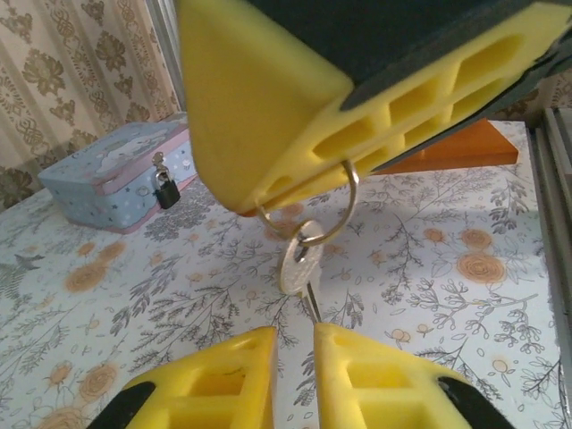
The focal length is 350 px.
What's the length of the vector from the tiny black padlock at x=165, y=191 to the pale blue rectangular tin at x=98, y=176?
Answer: 83mm
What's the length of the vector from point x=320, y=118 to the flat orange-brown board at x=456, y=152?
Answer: 462mm
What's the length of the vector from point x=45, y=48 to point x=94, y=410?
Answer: 582mm
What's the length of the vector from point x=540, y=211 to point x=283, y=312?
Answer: 290mm
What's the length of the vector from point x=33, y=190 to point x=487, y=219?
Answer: 673mm
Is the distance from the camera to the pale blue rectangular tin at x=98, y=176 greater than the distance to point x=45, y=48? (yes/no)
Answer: no
